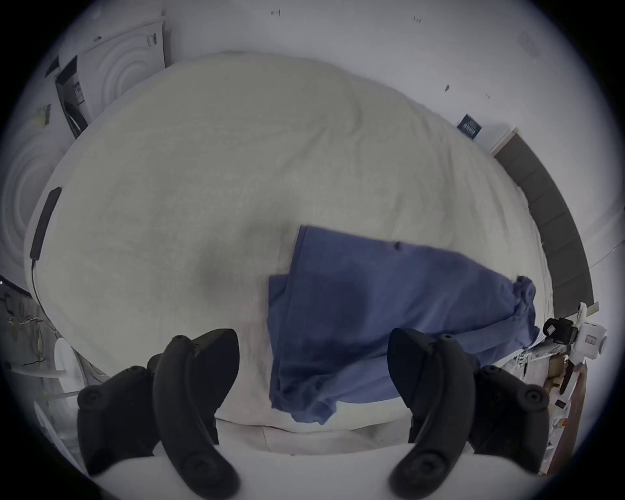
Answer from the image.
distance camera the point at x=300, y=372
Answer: 0.146 m
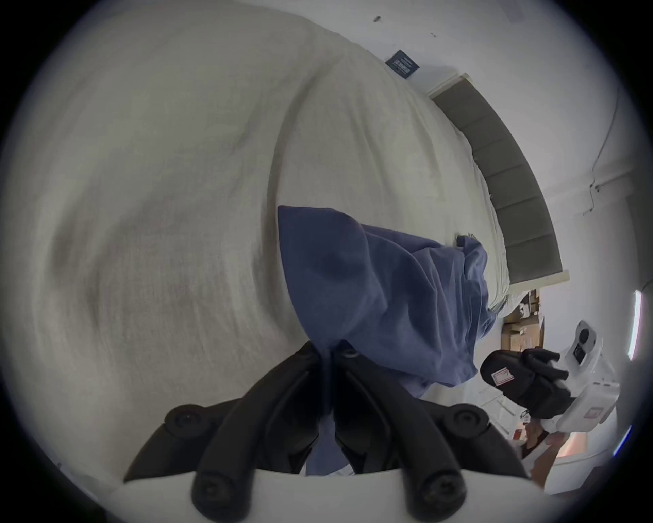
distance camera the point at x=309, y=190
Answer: 0.138 m
